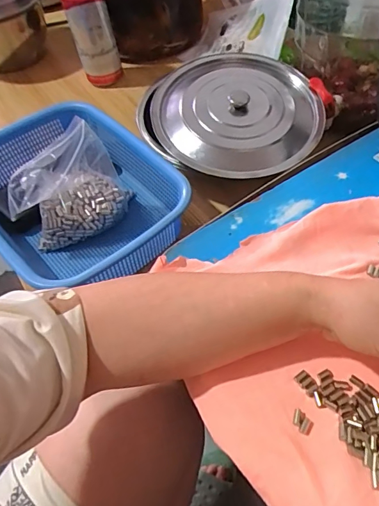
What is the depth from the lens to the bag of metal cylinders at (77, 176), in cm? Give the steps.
Edges: (11, 220), (99, 137)
True span across the line of sight ≈ 13.9 cm
Span in the image = √((99 − 11)² + (220 − 137)²) = 121 px
Focal length ≈ 420 px
Depth = focal length × true span ÷ span in the image = 420 × 13.9 ÷ 121 = 48.2 cm
